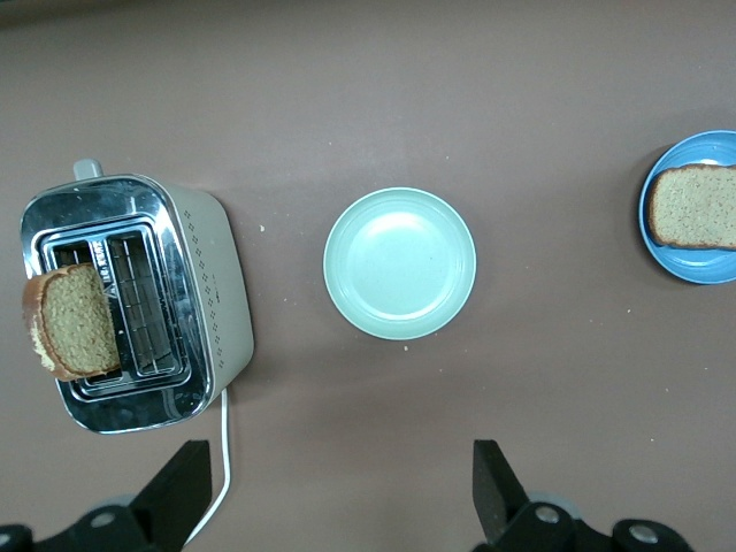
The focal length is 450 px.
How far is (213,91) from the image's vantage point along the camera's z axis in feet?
1.906

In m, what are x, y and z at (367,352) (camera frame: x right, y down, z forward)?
(-0.006, 0.099, 0.616)

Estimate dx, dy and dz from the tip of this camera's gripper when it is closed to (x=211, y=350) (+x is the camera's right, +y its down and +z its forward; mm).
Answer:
(-150, 7, 279)

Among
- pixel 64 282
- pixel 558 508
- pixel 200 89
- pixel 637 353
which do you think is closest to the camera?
pixel 558 508

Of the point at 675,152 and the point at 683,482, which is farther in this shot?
the point at 683,482

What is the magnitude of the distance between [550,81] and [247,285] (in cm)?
48.6

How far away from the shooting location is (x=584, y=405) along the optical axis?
0.625m

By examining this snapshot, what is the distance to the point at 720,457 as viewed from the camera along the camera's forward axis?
63.4cm

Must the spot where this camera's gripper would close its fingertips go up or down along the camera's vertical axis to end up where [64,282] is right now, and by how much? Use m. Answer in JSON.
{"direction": "up", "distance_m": 0.061}

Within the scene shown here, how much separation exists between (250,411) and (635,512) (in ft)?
1.884

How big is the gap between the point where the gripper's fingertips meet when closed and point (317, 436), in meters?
0.493

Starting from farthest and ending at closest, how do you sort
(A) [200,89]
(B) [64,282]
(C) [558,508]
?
(A) [200,89], (B) [64,282], (C) [558,508]

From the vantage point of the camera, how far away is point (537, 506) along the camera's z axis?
0.358 feet

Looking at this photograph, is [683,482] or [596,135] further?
[683,482]

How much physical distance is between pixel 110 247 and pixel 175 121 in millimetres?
242

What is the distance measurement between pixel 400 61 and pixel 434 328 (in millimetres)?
353

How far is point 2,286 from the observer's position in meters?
0.602

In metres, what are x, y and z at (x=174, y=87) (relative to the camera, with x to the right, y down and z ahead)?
(-0.259, -0.253, 0.580)

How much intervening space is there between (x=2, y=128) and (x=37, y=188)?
3.39 inches

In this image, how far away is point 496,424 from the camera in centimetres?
62.7

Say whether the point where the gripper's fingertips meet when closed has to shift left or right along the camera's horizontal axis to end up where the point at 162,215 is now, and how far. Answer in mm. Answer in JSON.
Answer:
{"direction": "left", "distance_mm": 186}

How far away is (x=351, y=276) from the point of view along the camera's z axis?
23.52 inches

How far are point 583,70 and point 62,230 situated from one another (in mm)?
637

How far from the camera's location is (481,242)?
603mm

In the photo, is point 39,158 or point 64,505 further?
point 64,505

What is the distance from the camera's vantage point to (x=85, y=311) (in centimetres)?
42.0

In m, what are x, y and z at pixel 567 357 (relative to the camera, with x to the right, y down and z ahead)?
(0.273, 0.106, 0.619)
